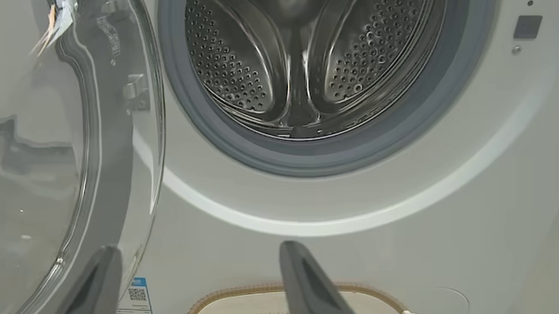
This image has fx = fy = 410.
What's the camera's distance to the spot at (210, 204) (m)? 0.532 meters
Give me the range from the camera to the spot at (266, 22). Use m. 0.717 meters
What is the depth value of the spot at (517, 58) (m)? 0.486 meters
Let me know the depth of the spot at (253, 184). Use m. 0.532 meters
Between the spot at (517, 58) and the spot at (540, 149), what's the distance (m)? 0.105 meters
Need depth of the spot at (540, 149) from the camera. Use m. 0.512 meters
